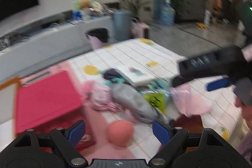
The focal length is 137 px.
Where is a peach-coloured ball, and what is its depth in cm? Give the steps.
Pixel: (121, 135)
Opposite edges: (107, 129), (133, 136)
Span in the image = sqrt((133 - 107)^2 + (136 - 129)^2) = 27 px
True span ≈ 5.0 cm
Distance = focal length * true span / span in the image = 137 * 5.0 / 27 = 25.4 cm
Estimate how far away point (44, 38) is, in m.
1.317
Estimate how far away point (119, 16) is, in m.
1.483
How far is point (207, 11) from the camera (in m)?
2.456
